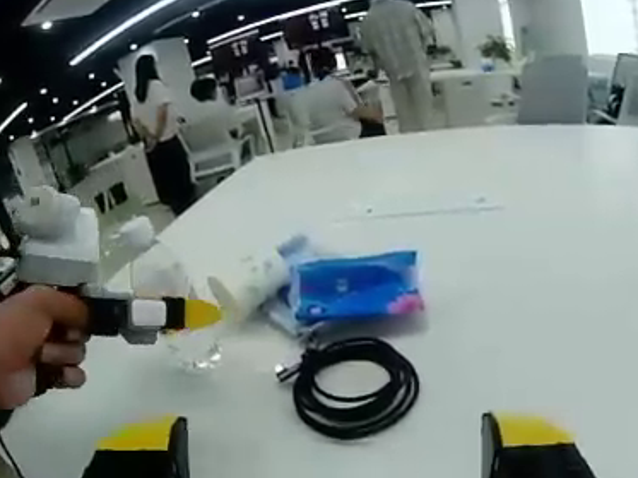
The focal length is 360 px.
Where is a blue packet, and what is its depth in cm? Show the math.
Pixel: (373, 285)
Edge pixels: (289, 294), (416, 281)
Span in pixels = sqrt((416 - 289)**2 + (294 - 281)**2) = 128 px
Real span ~ 13.5 cm
Depth = focal length * real span / span in pixels = 360 * 13.5 / 128 = 38.0 cm
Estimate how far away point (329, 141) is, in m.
2.654
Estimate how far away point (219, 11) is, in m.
4.520
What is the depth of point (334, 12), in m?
2.595
